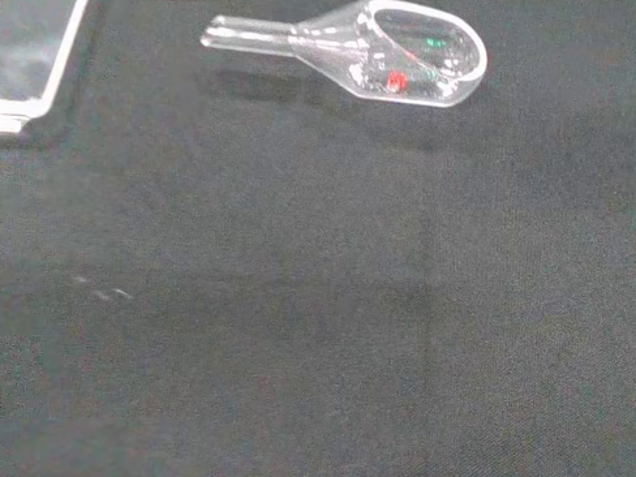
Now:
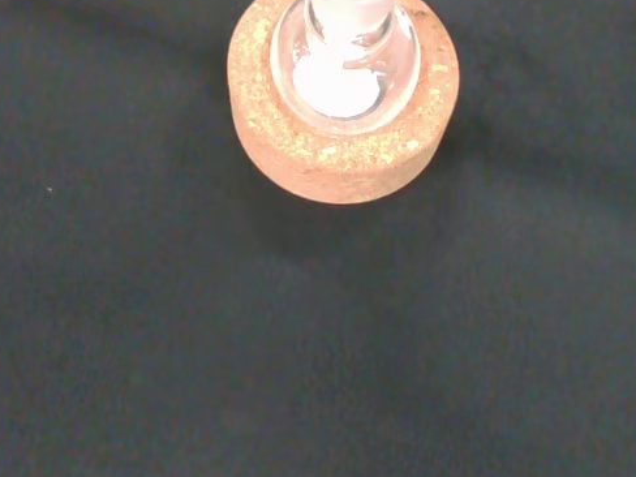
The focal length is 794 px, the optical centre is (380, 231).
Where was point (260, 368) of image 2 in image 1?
out of view
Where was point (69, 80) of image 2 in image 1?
out of view
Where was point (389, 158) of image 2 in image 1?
out of view
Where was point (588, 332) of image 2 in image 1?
out of view
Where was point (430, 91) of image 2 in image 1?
out of view
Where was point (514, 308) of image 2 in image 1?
out of view
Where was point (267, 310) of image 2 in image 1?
out of view
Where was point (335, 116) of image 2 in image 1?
out of view
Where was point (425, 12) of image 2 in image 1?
out of view
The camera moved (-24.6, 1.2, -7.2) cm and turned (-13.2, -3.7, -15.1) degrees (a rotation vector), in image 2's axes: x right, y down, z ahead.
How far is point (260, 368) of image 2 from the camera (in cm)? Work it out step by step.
Match in image 1: out of view, so can't triangulate
Estimated depth ≈ 25.7 cm
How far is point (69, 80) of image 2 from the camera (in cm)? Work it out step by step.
Match in image 1: out of view, so can't triangulate
Estimated depth ≈ 28.3 cm
